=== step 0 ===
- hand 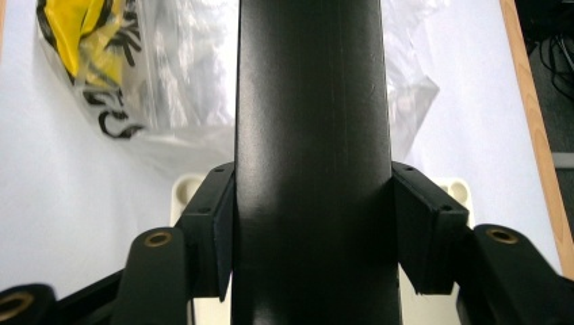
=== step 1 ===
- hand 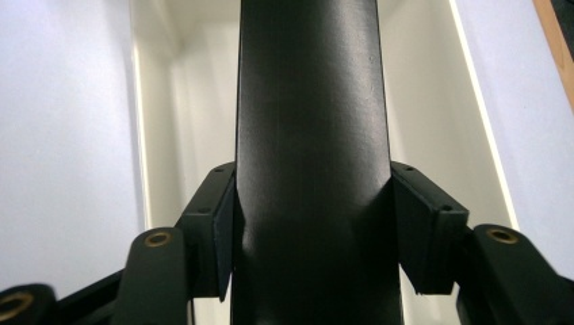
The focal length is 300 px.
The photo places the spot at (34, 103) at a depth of 205 millimetres.
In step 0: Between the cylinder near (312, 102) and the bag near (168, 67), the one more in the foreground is the cylinder.
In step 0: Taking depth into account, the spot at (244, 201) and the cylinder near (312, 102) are 36 millimetres apart.
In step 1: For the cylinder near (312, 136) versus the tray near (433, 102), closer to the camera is the cylinder.
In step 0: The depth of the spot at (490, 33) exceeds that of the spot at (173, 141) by 193 millimetres.
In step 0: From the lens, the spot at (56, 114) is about 215 millimetres away.
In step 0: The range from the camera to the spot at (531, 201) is 326 millimetres.
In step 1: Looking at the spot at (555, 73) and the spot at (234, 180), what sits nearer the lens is the spot at (234, 180).
